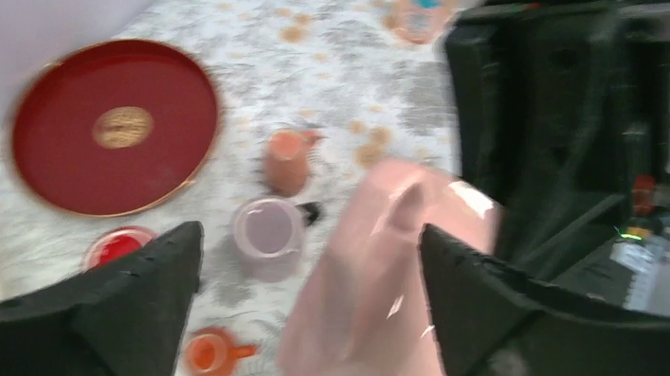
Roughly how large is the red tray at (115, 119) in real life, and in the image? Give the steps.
Real size ≈ 29.2 cm
Opposite edges: (32, 190), (198, 65)
Apparent size = √((198 − 32)² + (190 − 65)²) = 208 px
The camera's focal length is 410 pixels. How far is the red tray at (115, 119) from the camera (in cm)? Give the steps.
Depth = focal length × real size ÷ apparent size = 410 × 29.2 ÷ 208 = 57.6 cm
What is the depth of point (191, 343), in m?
0.428
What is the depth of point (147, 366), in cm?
10.2
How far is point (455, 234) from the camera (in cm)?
16.1
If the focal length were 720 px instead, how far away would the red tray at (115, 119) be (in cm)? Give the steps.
Depth = focal length × real size ÷ apparent size = 720 × 29.2 ÷ 208 = 101.1 cm
